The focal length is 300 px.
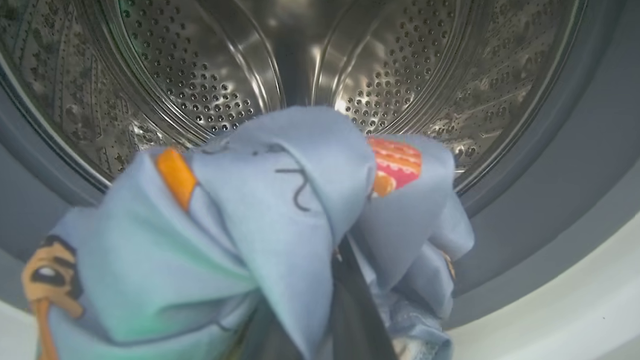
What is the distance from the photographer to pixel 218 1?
37.2 cm

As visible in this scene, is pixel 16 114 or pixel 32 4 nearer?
pixel 16 114

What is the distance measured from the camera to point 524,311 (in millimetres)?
169

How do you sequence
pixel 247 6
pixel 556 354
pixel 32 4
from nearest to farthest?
pixel 556 354 < pixel 32 4 < pixel 247 6

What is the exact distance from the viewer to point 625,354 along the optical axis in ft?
0.56

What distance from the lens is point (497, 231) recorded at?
176mm

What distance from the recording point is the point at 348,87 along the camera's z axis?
18.00 inches

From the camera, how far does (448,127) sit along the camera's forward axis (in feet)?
1.39

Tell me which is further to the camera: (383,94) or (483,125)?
(383,94)

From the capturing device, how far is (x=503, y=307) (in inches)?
6.07

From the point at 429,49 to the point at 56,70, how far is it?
1.516 ft

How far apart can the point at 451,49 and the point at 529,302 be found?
15.09 inches

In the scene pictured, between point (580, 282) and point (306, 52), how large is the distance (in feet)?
1.23

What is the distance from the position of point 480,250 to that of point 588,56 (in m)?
0.12

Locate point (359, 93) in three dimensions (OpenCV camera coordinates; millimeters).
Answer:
(62, -136, 466)

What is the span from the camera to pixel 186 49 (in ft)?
1.35

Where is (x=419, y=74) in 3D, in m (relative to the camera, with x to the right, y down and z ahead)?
(0.155, -0.164, 0.456)
